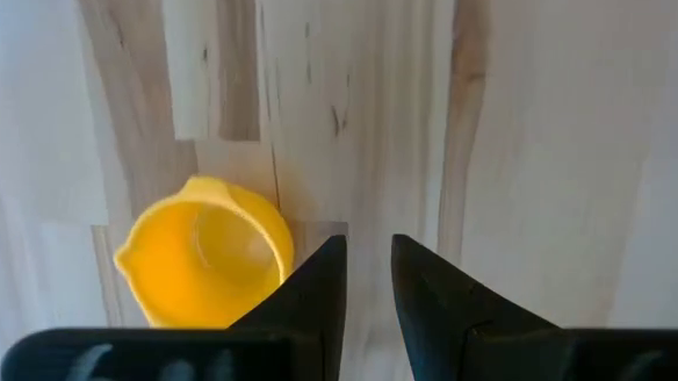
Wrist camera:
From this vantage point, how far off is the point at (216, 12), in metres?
Its depth is about 0.171 m.
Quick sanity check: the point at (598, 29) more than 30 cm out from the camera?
No.
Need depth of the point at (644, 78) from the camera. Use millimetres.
Around 159 mm.
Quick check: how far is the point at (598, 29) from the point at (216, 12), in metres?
About 0.167 m, straight-line.
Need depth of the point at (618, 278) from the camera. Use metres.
The camera is 0.184 m from the point at (618, 278).
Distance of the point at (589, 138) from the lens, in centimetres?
Roughly 16.8 cm from the viewpoint.
